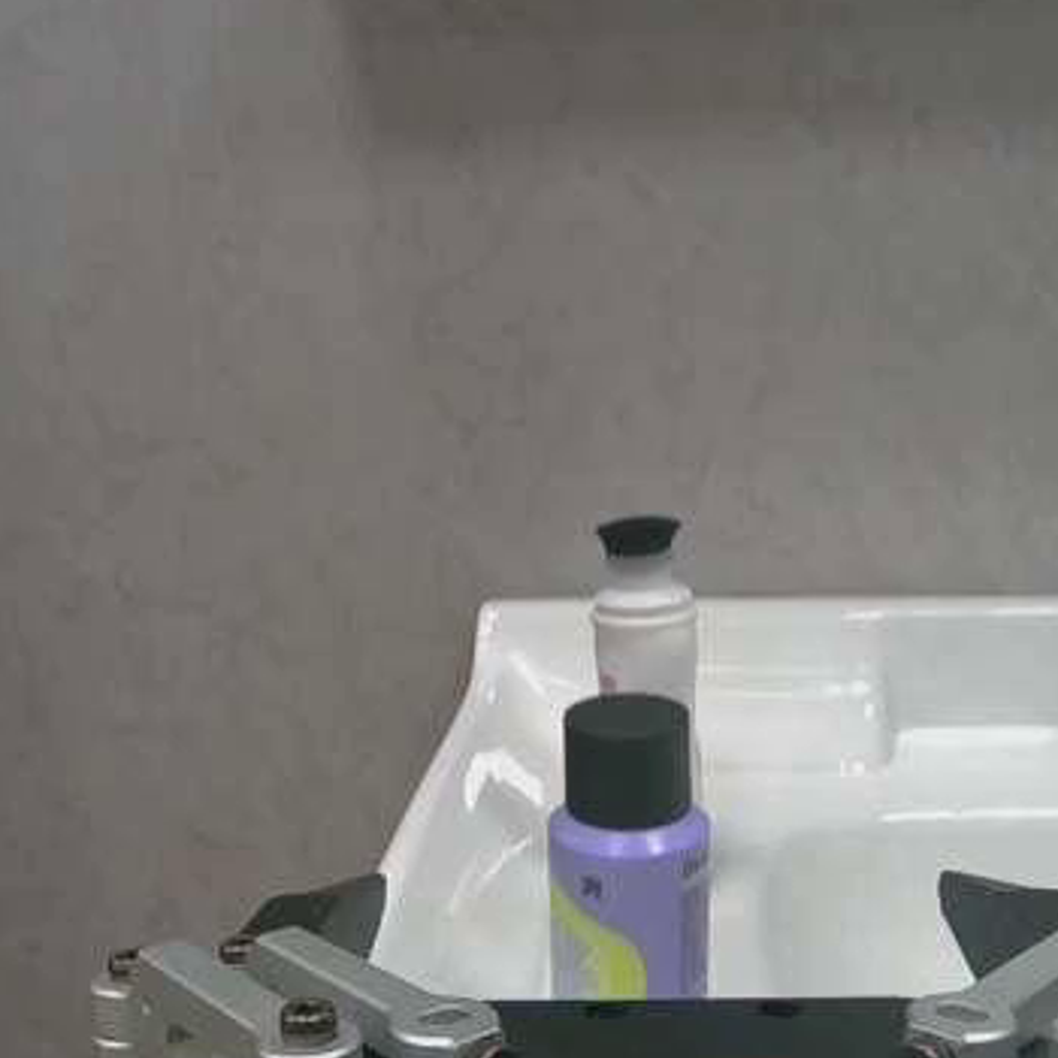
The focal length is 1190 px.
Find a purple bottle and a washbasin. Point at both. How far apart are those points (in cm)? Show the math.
Purple bottle: pixel (630, 832), depth: about 30.6 cm
Washbasin: pixel (896, 742), depth: about 63.1 cm
Difference in the image plane: about 14.8 cm
Depth difference = 63.1 - 30.6 = 32.5 cm
Total distance = sqrt(difference in the image plane^2 + depth difference^2) = sqrt(14.8^2 + 32.5^2) = 35.7 cm
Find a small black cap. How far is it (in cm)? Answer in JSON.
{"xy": [630, 533], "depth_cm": 43.8}
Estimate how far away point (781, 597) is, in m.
0.658
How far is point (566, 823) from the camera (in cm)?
31.5
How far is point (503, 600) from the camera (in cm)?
66.8
